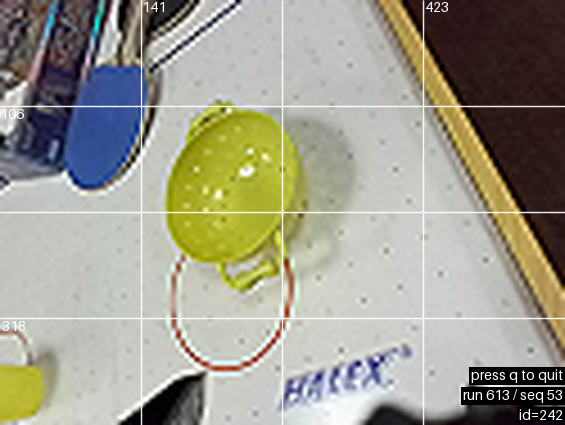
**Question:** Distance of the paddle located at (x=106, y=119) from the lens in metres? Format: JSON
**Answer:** {"result_m": 0.47}

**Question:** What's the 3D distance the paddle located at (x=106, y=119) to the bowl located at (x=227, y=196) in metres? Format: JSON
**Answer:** {"result_m": 0.23}

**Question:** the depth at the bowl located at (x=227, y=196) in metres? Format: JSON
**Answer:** {"result_m": 0.34}

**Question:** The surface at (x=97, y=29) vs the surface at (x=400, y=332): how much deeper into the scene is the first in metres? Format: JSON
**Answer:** {"result_m": 0.30}

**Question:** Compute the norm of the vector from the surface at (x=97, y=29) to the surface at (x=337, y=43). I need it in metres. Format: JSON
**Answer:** {"result_m": 0.39}

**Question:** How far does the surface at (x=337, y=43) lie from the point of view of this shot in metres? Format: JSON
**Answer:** {"result_m": 0.34}

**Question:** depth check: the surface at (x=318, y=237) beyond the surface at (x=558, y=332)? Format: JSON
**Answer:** {"result": true}

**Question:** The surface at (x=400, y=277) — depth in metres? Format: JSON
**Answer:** {"result_m": 0.26}

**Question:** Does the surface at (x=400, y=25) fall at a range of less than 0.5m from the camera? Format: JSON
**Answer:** {"result": true}

